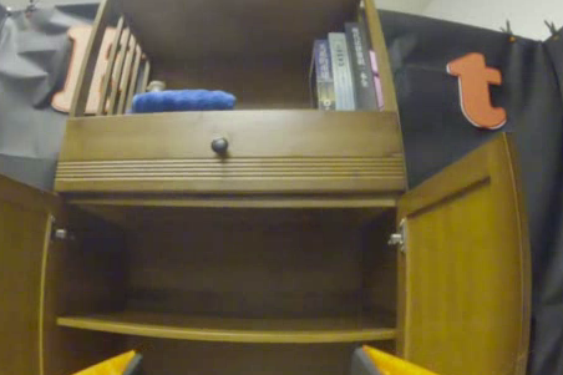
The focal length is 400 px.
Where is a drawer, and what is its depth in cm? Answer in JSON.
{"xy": [328, 152], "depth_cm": 57.3}
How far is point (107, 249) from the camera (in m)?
0.792
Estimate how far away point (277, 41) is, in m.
0.972
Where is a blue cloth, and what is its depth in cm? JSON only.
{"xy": [184, 99], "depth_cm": 64.4}
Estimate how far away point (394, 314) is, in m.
0.578
